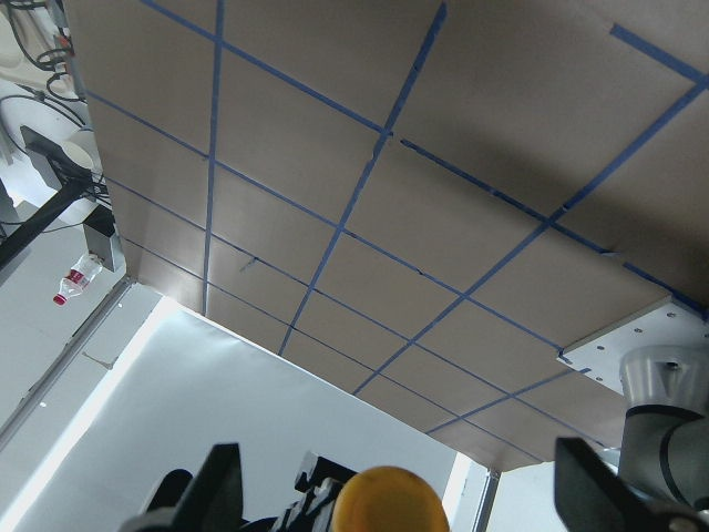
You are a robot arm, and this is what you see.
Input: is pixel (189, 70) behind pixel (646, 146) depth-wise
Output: yep
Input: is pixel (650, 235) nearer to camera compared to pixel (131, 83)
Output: yep
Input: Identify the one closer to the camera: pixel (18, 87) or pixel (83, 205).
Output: pixel (18, 87)
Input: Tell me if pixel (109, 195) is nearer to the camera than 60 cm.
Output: nope
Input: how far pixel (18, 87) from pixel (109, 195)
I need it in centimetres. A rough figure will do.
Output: 26
